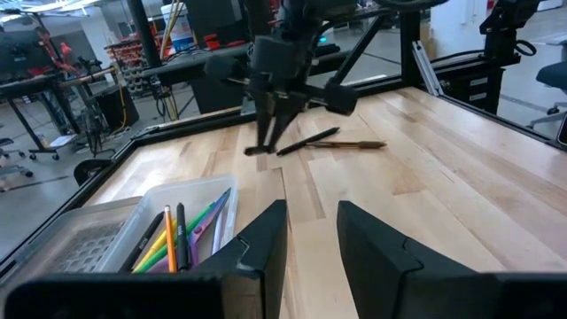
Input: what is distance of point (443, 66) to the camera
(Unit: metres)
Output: 0.752 metres
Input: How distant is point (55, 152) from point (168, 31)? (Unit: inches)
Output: 129.7 inches
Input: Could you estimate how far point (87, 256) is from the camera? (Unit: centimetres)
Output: 37.2 centimetres
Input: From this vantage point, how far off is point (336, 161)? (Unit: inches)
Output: 18.6 inches
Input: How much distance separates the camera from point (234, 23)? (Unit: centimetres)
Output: 123.6 centimetres
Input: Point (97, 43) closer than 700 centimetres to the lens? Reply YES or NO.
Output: YES
